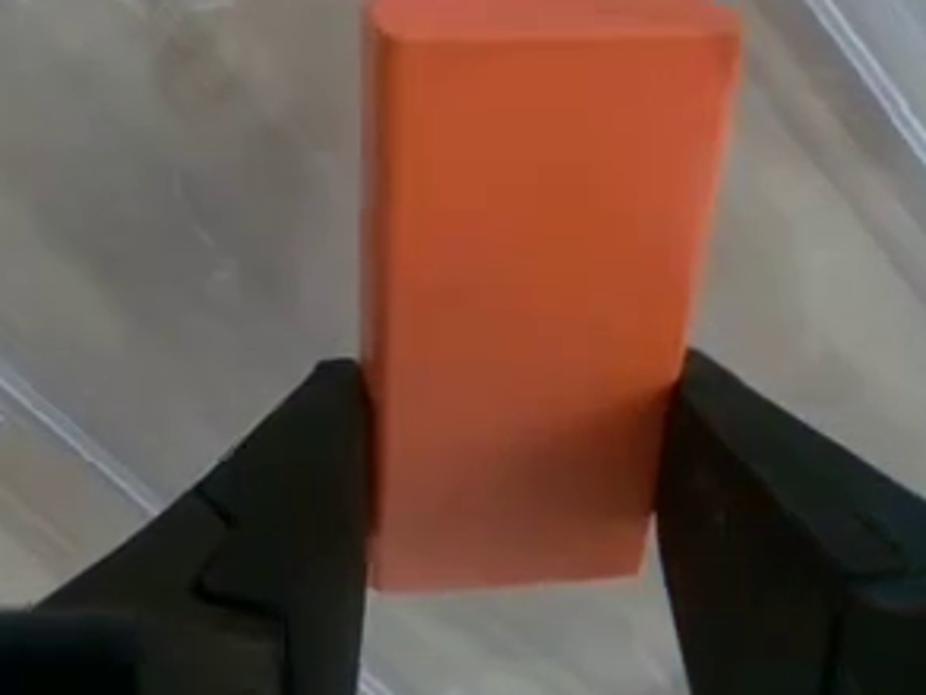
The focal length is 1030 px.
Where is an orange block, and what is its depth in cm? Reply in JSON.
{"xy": [551, 90], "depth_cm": 8.2}
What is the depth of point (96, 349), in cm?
15.2
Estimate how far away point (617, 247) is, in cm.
8.9
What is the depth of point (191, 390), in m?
0.154
